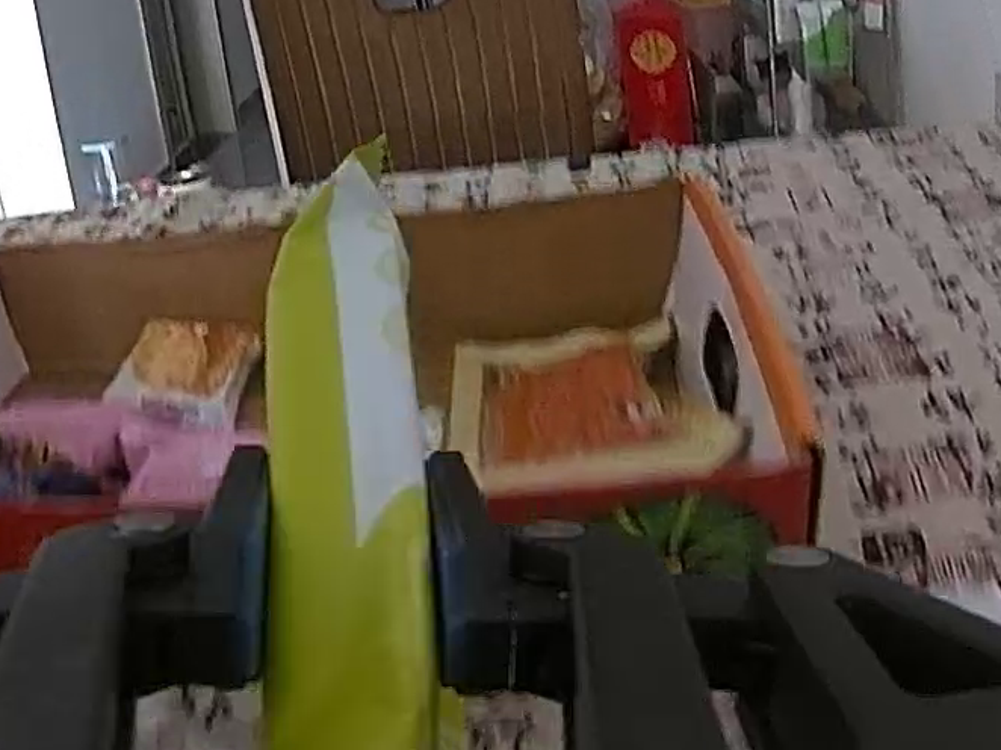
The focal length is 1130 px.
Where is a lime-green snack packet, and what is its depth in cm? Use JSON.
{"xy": [353, 452], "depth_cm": 11.2}
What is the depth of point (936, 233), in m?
0.534
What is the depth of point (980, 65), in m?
1.529
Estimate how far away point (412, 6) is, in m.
1.292
